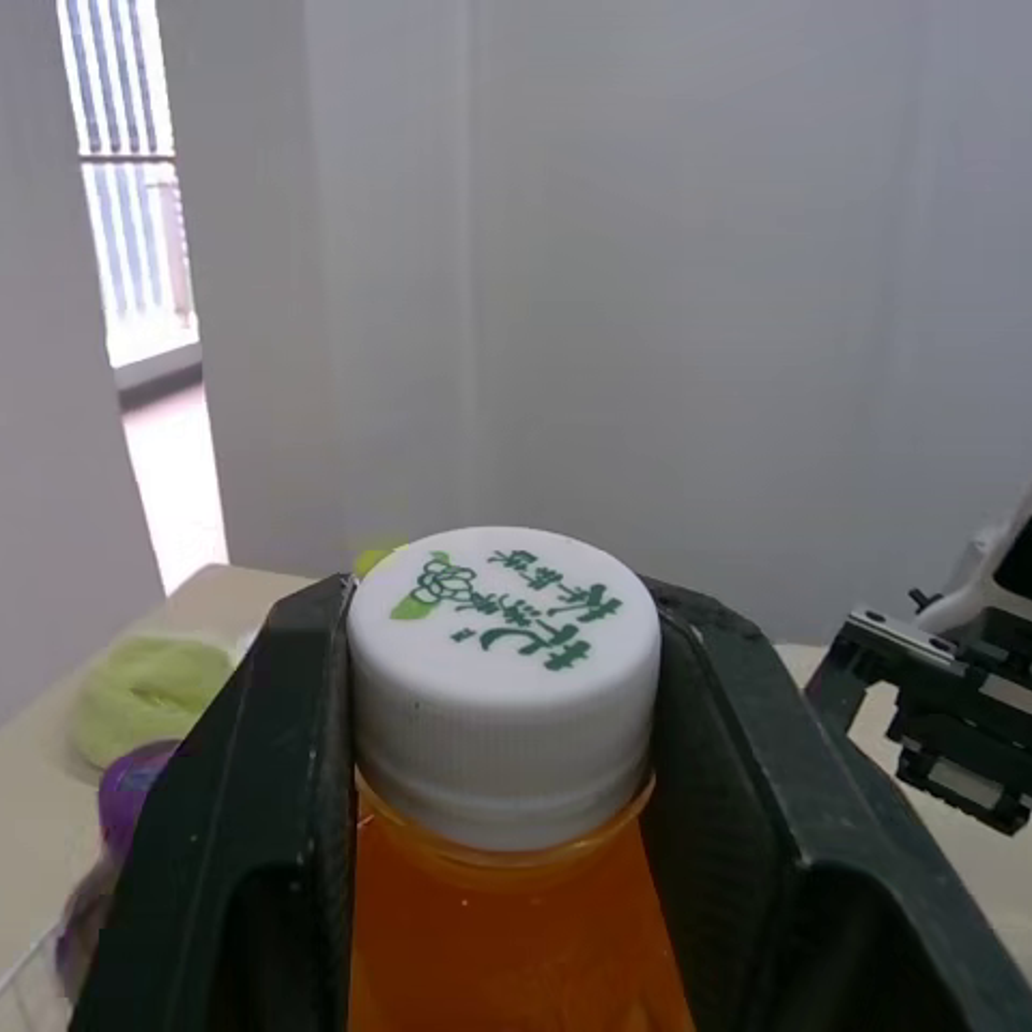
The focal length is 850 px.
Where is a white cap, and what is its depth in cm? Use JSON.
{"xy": [506, 643], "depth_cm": 7.7}
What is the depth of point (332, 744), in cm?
6.8
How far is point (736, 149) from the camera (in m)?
0.82
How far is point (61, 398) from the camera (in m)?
0.84
